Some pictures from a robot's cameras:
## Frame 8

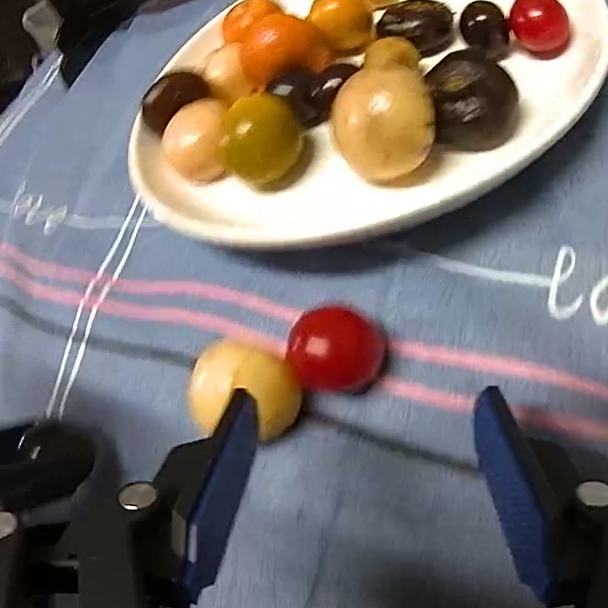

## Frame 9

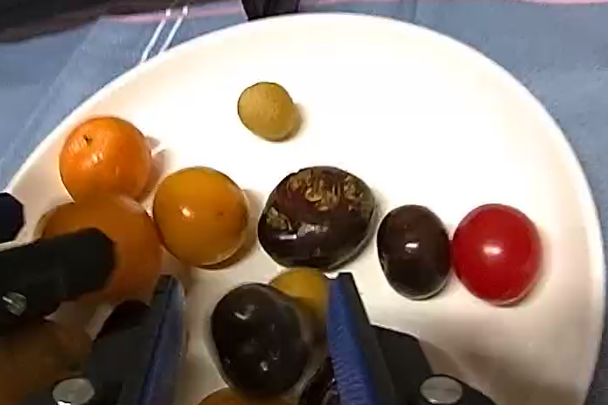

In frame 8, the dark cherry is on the right.
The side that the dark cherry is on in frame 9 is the right.
